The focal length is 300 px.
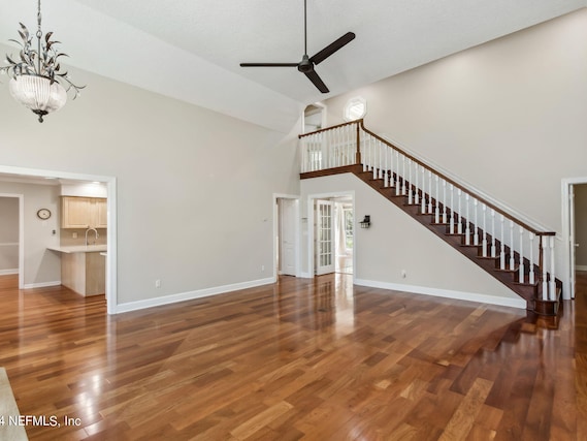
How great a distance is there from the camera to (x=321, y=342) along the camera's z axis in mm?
3494

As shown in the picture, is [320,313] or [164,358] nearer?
[164,358]

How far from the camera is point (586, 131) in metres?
5.02

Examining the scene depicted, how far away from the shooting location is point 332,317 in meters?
4.44

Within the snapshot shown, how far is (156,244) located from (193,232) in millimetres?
711

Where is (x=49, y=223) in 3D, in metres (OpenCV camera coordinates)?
(-5.94, 0.08, 7.32)

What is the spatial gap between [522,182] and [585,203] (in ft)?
14.4

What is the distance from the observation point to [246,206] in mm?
6635

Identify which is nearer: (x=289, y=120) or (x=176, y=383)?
(x=176, y=383)

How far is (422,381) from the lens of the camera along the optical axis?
102 inches

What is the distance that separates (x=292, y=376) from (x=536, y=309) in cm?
415

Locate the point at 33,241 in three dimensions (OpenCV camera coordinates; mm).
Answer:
(-6077, 483, 7045)

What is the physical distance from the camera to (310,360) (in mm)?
3024

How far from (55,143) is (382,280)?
20.4 feet

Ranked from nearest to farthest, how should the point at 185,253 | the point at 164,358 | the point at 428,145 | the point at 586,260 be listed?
the point at 164,358 < the point at 185,253 < the point at 428,145 < the point at 586,260

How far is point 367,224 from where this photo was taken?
662 cm

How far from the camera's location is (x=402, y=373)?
9.00 feet

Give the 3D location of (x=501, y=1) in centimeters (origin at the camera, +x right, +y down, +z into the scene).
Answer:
(264, -277, 374)

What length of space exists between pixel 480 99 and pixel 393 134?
191cm

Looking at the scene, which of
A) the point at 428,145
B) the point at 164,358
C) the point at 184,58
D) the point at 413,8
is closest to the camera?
the point at 164,358

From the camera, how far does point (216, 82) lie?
5.34 meters

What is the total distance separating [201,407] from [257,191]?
16.5 feet

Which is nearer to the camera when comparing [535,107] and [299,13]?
[299,13]
